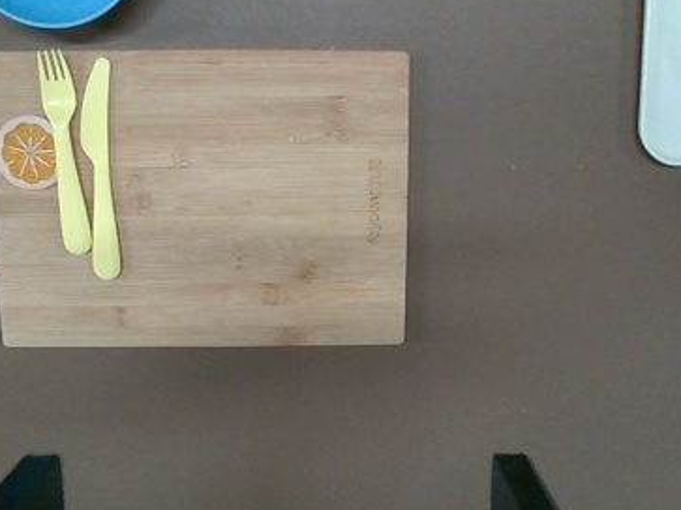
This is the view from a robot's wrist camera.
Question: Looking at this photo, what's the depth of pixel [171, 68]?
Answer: ~54.4 cm

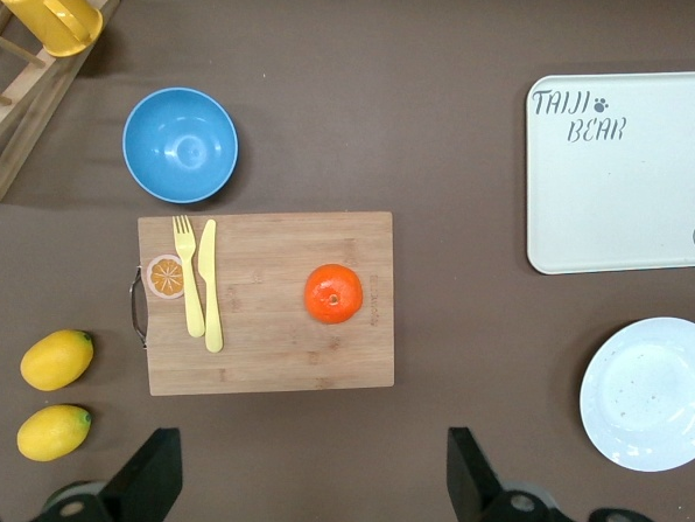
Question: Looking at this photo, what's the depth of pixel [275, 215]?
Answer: ~58.7 cm

